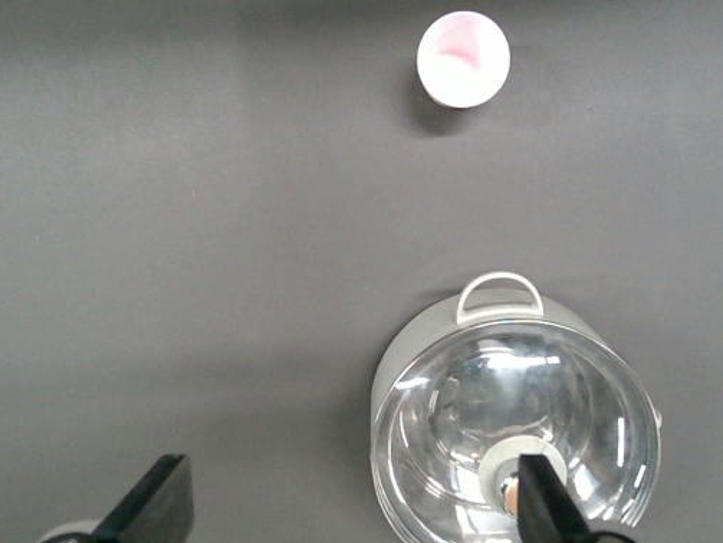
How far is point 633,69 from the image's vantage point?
1.746 feet

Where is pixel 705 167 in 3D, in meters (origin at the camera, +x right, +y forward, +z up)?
(0.343, 0.541, 0.104)

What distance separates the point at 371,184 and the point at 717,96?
0.351 m

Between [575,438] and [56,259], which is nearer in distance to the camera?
[575,438]

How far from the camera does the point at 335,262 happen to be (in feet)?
1.884

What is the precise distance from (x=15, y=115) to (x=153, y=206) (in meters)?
0.163

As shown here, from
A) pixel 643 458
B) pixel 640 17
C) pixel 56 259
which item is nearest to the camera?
pixel 643 458

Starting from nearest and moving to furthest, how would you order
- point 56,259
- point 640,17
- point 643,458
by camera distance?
point 643,458
point 640,17
point 56,259

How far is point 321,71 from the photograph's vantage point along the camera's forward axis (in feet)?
1.797

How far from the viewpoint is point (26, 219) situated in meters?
0.585

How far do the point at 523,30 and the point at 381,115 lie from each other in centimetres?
15.9

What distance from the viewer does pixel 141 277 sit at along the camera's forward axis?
0.588 meters

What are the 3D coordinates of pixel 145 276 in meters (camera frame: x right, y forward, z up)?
(-0.225, 0.587, -0.005)

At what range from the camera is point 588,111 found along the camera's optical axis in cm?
54.0

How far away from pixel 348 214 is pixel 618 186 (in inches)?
10.75

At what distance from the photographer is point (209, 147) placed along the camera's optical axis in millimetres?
563

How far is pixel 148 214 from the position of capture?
57.7cm

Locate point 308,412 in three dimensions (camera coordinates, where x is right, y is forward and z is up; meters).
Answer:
(-0.057, 0.601, -0.153)

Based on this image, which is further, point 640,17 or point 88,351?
point 88,351

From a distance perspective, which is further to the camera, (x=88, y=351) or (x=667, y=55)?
(x=88, y=351)

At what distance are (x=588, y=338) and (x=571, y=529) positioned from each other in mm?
357

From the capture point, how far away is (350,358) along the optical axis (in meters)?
0.590
